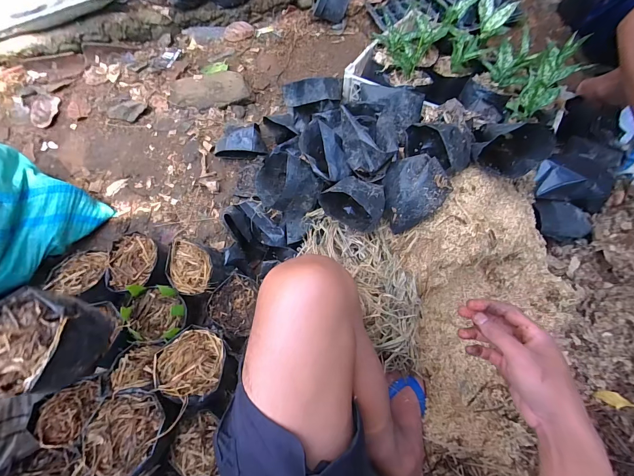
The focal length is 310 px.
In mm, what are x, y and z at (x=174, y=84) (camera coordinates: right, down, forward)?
(-455, -492, 990)

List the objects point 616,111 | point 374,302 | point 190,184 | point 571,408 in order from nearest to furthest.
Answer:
point 571,408 < point 374,302 < point 190,184 < point 616,111

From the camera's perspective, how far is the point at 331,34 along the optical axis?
3.762 ft

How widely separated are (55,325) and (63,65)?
1.062 m

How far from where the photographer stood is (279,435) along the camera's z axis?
12.76 inches

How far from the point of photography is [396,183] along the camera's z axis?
580 mm

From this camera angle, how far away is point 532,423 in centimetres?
34.0

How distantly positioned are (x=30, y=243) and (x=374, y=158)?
0.733 metres

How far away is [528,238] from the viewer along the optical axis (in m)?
0.626

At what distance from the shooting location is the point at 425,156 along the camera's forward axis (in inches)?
22.30

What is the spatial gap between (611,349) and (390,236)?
460 millimetres

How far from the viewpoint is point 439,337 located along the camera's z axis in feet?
2.133

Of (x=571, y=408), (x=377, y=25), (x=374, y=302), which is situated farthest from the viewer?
(x=377, y=25)

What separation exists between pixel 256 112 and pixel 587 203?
3.088ft

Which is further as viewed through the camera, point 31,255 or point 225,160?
point 225,160

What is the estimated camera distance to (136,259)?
25.22 inches

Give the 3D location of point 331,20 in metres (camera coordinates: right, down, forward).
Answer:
(0.054, -0.795, 1.133)

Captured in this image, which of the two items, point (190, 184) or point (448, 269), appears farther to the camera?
point (190, 184)

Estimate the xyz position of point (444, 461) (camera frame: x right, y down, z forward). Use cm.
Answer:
(23.5, 41.1, 57.0)

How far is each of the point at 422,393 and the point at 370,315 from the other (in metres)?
0.198

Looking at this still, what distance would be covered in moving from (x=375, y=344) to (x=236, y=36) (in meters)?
1.128

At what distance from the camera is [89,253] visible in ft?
2.166

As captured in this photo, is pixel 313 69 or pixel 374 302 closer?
pixel 374 302
